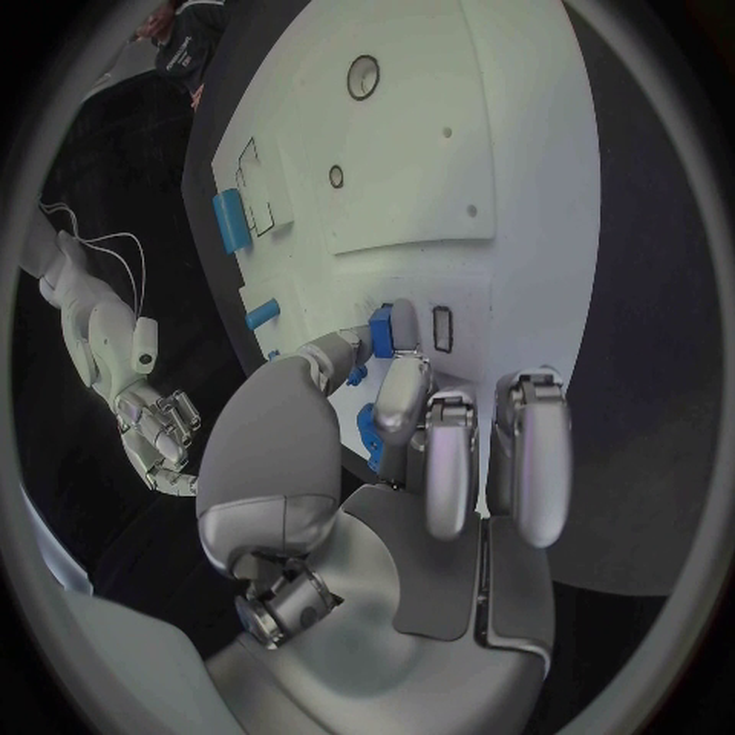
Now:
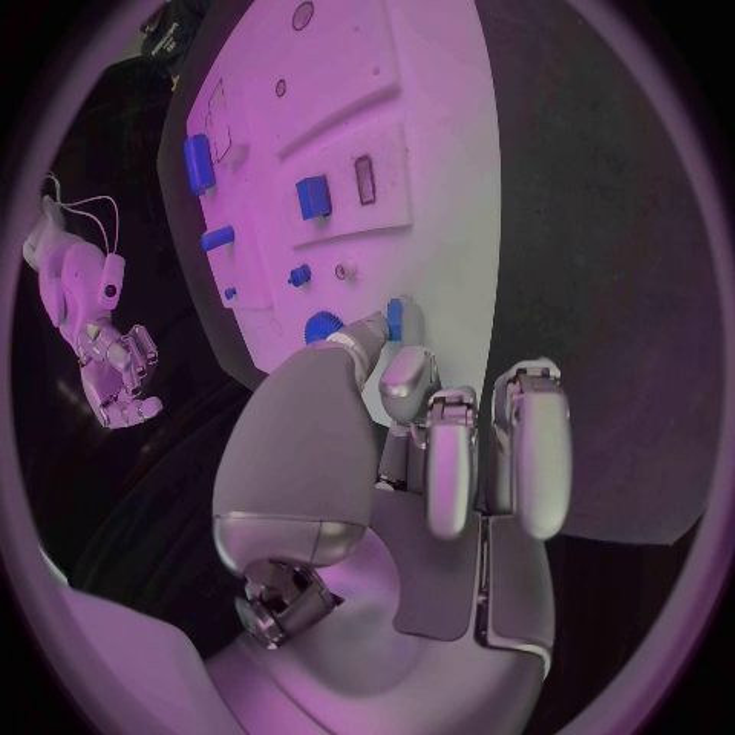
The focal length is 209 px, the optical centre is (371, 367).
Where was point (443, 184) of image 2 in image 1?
[519, 350]
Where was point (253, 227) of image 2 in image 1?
[301, 307]
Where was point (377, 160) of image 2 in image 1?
[457, 310]
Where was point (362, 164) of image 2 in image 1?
[440, 310]
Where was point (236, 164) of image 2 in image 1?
[278, 235]
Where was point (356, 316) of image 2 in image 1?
hidden
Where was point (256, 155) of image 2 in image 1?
[303, 236]
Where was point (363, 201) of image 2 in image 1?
[437, 345]
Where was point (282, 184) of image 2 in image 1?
[339, 284]
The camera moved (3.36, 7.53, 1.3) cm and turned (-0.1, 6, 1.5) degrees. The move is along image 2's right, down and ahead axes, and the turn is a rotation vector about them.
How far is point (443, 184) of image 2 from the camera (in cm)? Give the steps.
Match in image 1: (519, 350)
Lens distortion: too large to triangulate
Estimated depth ≈ 10.0 cm
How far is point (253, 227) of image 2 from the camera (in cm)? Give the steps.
Match in image 1: (301, 307)
Lens distortion: too large to triangulate
Estimated depth ≈ 19.1 cm
